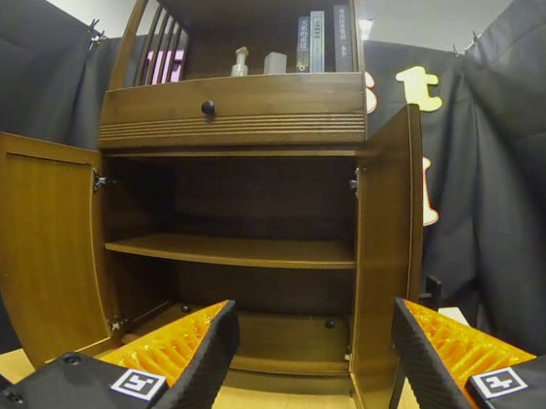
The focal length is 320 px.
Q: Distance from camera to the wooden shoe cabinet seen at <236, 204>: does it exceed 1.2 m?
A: No.
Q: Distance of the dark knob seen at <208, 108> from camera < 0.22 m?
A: No.
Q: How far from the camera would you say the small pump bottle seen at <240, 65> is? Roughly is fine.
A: 0.78 m.
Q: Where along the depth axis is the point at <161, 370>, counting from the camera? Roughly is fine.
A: 0.09 m.
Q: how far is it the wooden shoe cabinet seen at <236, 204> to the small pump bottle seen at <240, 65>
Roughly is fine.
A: 0.45 m.
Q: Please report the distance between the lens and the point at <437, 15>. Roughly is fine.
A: 1.22 m.
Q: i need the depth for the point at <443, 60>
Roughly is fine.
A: 1.22 m.
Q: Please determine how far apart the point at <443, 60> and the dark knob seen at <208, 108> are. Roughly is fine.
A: 1.33 m.
